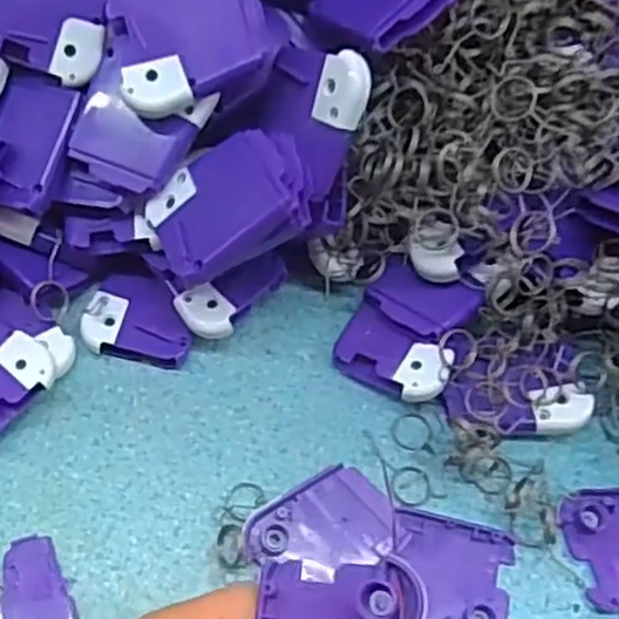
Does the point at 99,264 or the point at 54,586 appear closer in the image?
the point at 54,586

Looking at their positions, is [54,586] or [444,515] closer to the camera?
[54,586]

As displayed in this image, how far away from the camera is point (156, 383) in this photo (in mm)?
382

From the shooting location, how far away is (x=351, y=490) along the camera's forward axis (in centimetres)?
36.1

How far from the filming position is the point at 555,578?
0.36 metres

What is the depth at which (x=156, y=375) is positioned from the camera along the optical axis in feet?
1.26

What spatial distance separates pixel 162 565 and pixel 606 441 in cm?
21.1

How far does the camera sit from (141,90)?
339mm

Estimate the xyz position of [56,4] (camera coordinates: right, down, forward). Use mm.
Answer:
(-108, -127, 357)

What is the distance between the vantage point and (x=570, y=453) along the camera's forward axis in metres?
0.39

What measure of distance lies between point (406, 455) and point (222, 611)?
0.15 meters

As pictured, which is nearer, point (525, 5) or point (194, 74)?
point (194, 74)

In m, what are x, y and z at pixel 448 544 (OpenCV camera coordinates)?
(0.060, 0.103, 0.357)

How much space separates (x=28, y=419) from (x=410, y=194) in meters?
0.20

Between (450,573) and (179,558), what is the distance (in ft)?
0.38

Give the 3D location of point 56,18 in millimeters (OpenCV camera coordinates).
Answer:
(-108, -122, 357)

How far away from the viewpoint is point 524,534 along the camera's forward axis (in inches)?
14.40

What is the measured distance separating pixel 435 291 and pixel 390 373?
0.143ft

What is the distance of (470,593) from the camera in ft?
1.14

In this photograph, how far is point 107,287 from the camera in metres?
0.39

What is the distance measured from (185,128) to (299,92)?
50 mm
